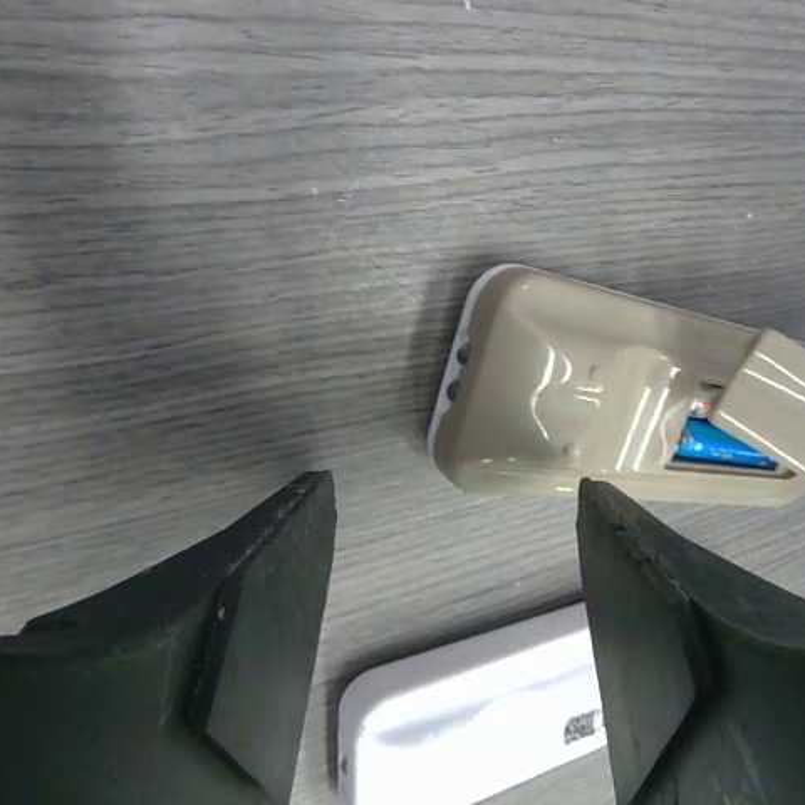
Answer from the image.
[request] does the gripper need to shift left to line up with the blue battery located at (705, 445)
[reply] no
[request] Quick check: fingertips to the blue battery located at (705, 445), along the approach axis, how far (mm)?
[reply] approx. 28 mm
